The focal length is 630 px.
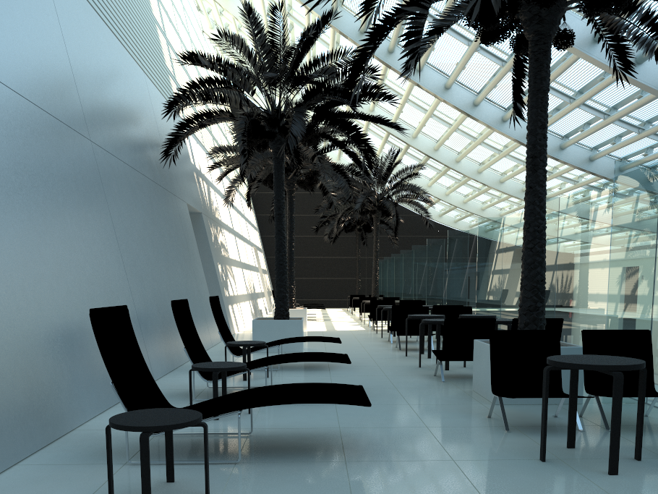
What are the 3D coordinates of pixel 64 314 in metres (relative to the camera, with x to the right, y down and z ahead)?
(-2.59, 0.66, 6.21)

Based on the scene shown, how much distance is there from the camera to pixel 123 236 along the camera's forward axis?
9.02 meters

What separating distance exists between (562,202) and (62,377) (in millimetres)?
7396

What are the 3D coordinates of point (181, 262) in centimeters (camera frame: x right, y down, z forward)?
(-290, 32, 1262)

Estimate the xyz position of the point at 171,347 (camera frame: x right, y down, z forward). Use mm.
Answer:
(-2520, 1588, 9971)

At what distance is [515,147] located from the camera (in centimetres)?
2097

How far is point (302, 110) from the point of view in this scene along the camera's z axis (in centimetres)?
1207

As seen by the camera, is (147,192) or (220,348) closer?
(147,192)

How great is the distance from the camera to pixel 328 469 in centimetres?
432

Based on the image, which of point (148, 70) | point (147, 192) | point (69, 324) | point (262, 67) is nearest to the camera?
point (69, 324)

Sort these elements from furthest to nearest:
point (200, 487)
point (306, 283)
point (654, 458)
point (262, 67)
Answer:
1. point (306, 283)
2. point (262, 67)
3. point (654, 458)
4. point (200, 487)

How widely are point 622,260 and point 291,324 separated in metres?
6.93

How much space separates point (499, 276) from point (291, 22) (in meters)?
14.9

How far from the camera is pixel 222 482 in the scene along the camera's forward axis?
13.2 ft

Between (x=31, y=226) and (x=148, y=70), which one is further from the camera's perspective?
(x=148, y=70)

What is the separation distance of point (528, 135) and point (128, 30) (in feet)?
29.5

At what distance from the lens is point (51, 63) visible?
26.4ft

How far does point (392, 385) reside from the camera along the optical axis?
8212 millimetres

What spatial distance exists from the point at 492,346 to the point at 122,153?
676 cm

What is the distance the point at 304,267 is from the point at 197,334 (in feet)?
97.7

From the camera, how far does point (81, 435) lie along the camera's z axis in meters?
5.40

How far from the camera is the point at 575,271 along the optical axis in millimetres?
9038
